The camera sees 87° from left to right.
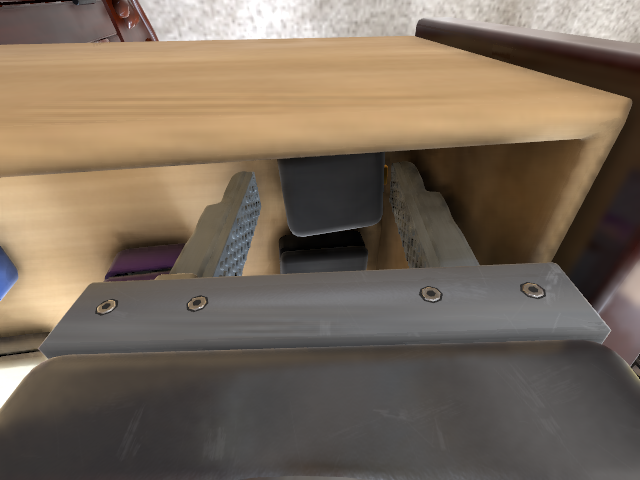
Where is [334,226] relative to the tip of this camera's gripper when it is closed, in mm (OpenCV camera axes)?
(5, 20, 1)

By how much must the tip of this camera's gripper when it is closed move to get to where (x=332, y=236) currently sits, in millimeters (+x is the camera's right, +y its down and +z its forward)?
(6, 24, 45)

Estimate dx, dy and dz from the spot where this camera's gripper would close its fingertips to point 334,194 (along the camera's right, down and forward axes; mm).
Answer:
(5, 6, -9)

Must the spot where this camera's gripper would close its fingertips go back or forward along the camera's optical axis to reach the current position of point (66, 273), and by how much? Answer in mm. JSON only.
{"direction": "forward", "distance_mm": 37}

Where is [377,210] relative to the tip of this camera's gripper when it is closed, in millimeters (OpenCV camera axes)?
(26, 12, 0)

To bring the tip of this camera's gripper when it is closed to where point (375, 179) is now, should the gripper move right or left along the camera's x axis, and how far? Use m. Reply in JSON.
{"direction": "right", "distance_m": 0.023}

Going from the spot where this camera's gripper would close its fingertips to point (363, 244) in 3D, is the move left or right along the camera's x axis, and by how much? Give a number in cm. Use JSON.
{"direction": "right", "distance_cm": 2.5}

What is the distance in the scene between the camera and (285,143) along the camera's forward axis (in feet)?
0.198

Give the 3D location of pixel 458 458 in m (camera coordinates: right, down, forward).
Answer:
(0.019, 0.030, 0.046)

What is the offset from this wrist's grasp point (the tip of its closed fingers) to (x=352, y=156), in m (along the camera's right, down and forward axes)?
(0.012, -0.009, -0.018)

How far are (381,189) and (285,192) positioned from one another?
45 millimetres

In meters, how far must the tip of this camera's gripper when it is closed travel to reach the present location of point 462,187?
0.065

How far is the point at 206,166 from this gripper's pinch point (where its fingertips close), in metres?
0.063

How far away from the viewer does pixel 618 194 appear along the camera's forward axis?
7.4 centimetres

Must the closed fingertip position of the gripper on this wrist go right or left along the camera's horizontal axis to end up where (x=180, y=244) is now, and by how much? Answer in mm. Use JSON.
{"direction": "left", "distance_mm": 82}

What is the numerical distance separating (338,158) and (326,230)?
0.037 meters

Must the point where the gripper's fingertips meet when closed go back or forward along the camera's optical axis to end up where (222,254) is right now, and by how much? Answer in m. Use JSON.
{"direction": "back", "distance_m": 0.052}

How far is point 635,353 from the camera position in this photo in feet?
0.331

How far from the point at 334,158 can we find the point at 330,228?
0.036 meters

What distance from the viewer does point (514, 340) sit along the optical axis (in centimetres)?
6.3
